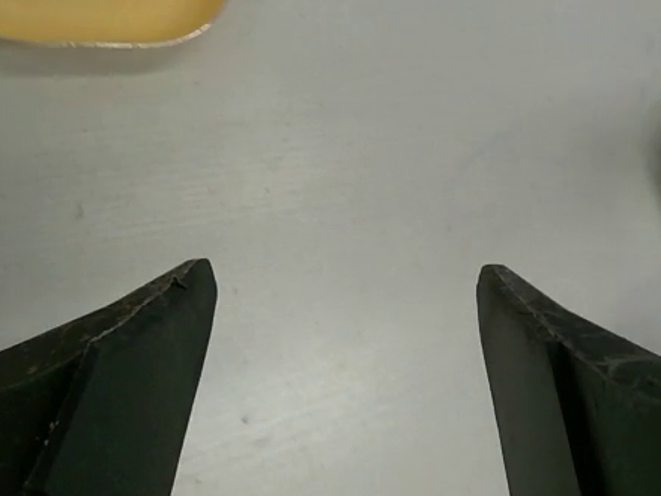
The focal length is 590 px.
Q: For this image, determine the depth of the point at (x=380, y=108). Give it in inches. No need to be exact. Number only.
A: 14
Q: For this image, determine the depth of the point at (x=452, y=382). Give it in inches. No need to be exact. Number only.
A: 15
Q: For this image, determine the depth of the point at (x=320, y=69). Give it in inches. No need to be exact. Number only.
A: 14
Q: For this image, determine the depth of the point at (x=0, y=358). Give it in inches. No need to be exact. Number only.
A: 4
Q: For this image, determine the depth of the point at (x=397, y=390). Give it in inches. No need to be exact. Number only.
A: 14
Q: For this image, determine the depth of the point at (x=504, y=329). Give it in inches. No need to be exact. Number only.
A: 5
